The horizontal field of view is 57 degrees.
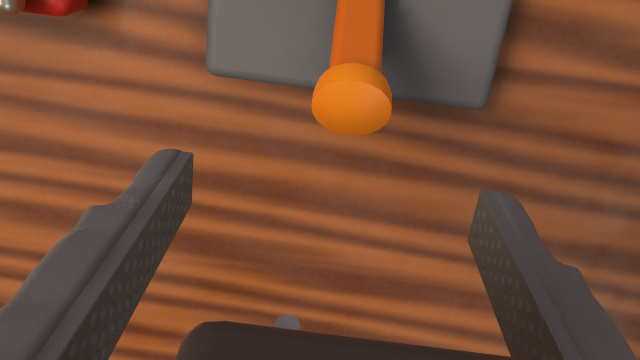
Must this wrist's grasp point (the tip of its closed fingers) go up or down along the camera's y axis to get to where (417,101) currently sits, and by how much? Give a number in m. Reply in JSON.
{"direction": "up", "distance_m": 0.043}

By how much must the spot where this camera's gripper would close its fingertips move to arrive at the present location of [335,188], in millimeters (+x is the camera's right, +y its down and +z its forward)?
(5, 0, 162)

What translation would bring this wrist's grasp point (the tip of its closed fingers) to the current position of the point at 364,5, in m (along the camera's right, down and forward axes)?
(0.014, -0.077, 0.075)

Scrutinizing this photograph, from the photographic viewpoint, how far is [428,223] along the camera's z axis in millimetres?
337

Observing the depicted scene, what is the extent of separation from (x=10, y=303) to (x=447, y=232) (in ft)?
0.89

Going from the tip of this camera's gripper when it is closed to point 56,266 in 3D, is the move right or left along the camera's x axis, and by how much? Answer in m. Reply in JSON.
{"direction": "left", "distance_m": 0.052}

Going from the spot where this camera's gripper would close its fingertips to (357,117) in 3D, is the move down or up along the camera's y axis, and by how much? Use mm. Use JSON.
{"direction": "up", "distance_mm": 28}

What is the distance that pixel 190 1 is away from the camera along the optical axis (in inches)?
11.48

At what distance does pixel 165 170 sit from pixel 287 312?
0.23m

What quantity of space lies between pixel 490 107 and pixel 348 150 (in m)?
0.08

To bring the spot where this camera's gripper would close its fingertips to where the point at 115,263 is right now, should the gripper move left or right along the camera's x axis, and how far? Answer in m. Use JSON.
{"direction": "left", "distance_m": 0.042}

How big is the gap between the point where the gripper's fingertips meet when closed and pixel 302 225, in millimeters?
174

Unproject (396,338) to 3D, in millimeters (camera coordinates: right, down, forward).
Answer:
(48, 100, 371)

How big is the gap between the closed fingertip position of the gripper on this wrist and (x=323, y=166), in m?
0.16

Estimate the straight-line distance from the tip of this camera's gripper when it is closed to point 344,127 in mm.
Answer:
59

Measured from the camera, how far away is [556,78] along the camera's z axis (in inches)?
11.83

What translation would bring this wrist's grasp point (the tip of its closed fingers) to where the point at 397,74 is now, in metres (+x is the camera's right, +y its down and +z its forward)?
(0.033, -0.055, 0.112)

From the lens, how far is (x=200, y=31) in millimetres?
298

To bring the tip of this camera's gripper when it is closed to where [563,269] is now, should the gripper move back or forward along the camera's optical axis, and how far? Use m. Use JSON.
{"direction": "back", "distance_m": 0.040}

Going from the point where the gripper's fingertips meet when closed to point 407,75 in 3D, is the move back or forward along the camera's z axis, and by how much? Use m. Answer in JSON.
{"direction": "forward", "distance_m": 0.112}
